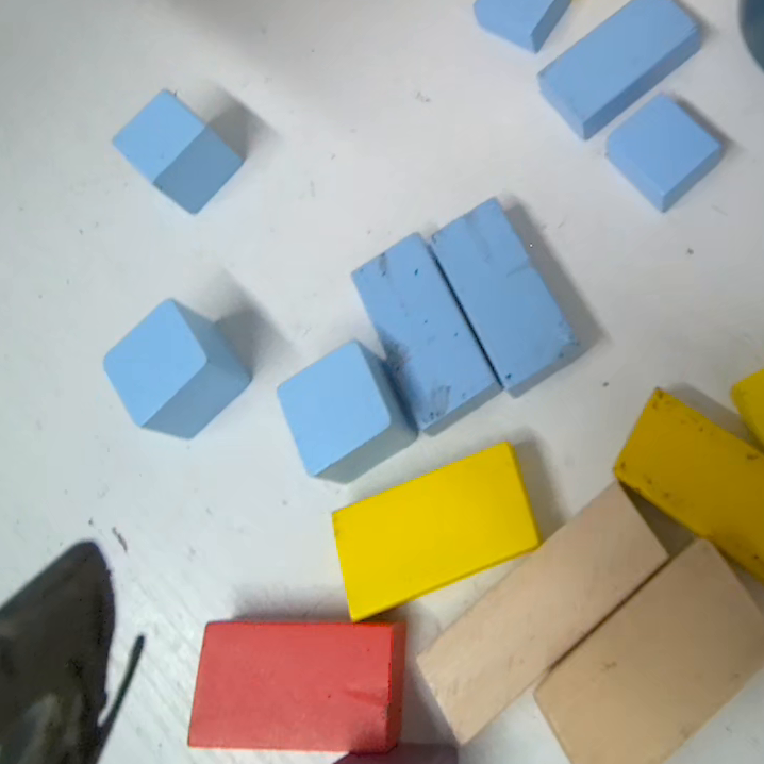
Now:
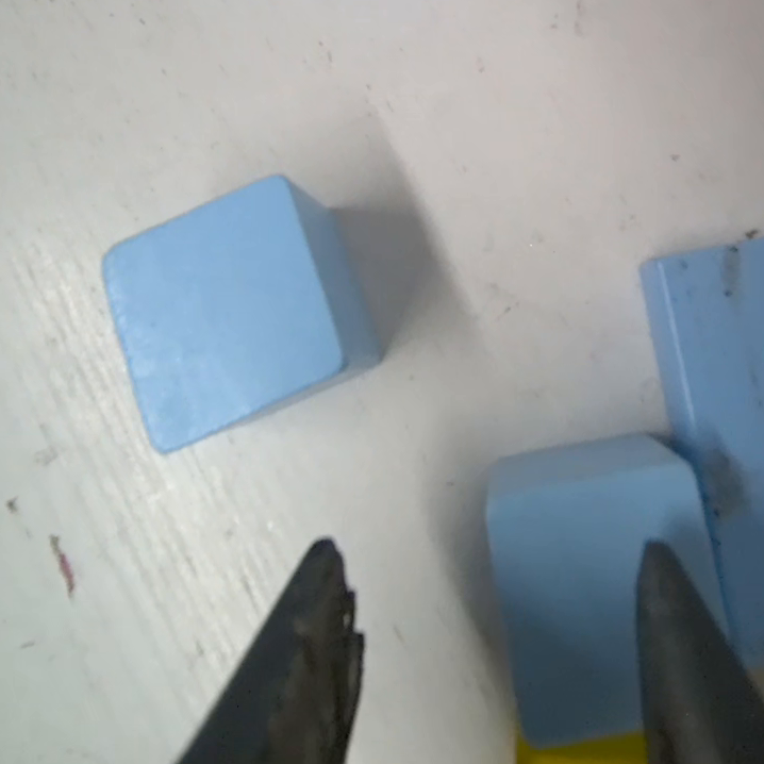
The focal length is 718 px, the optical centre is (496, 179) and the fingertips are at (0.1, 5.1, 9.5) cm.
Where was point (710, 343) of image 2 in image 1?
[379, 298]
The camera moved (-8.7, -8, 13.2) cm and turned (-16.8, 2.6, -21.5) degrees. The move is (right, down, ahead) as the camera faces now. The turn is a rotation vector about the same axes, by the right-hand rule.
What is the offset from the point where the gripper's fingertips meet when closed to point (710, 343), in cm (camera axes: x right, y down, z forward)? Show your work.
In image 1: (379, 298)
Lens distortion: small
With the camera's turn undone = (379, 298) rotated by (16.8, -2.6, 21.5) degrees = (349, 33)
Parallax in x = 349 - 710 = -361 px
Pixels from centre = 349 - 496 = -147 px
Depth = (focal length · move right - pixels from centre · move ahead) / parallax = (718 · (-8.7) - (-147) · 13.2) / (-361) = (-6246.6 - (-1940.4)) / (-361) = -4306.2 / (-361) = 11.9 cm
Right of the camera ≈ 3.5 cm
Down from the camera ≈ 2.5 cm
From the fingertips = (right, down, depth) - fingertips = (3.5, 2.5, 11.9) - (0.1, 5.1, 9.5) = (3.4, -2.6, 2.4) cm
Between the fingers? no
